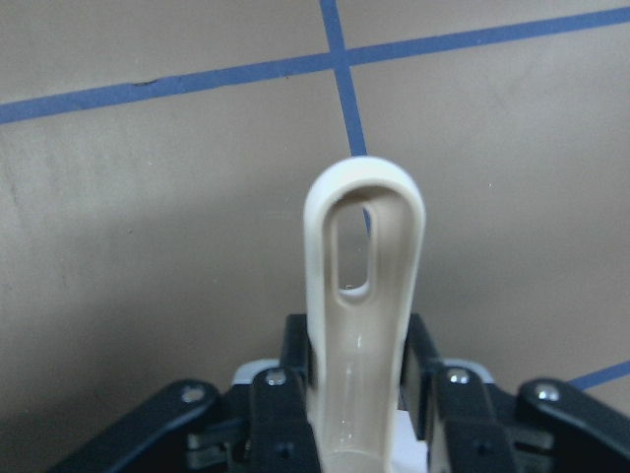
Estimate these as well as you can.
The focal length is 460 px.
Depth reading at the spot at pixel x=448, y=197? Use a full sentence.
The range from the camera to the spot at pixel x=448, y=197 is 28.1 centimeters.
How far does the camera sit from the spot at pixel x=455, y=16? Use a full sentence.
From the lens, the spot at pixel x=455, y=16 is about 28.0 centimeters away.
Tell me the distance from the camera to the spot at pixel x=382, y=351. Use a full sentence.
The camera depth at the spot at pixel x=382, y=351 is 15.4 centimeters.
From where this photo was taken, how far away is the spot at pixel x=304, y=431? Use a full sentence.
From the lens, the spot at pixel x=304, y=431 is about 8.7 centimeters away.
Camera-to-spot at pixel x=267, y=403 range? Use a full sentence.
From the viewpoint of this photo, the spot at pixel x=267, y=403 is 9.7 centimeters away.
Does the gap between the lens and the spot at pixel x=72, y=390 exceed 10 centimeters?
Yes.
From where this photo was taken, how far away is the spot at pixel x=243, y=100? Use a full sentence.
The spot at pixel x=243, y=100 lies at roughly 25.8 centimeters from the camera.
